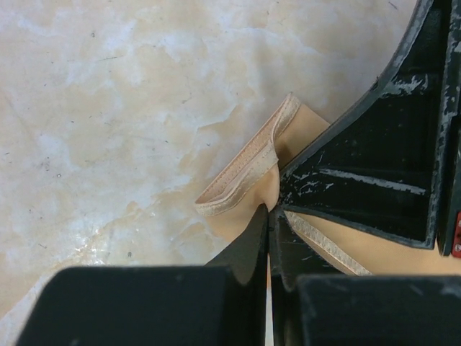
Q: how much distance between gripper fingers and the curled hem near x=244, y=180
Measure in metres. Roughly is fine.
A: Roughly 0.02 metres.
